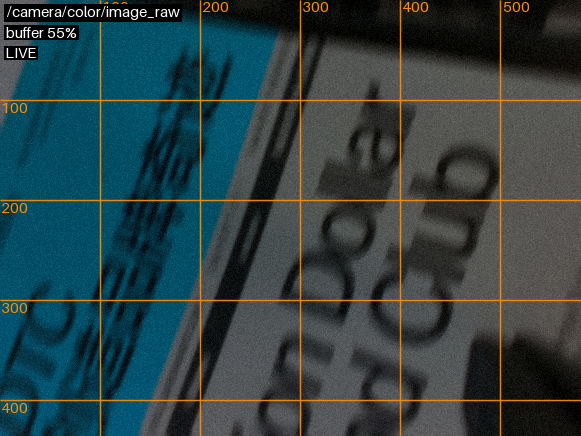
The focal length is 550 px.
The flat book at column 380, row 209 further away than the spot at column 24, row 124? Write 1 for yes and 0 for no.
0
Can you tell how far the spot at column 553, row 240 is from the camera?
roughly 14.6 cm
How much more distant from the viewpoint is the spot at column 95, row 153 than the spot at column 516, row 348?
roughly 10.2 cm
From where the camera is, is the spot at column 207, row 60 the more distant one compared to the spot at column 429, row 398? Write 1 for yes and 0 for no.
1
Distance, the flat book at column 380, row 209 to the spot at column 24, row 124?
roughly 15.2 cm
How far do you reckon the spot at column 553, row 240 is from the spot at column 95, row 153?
roughly 15.9 cm
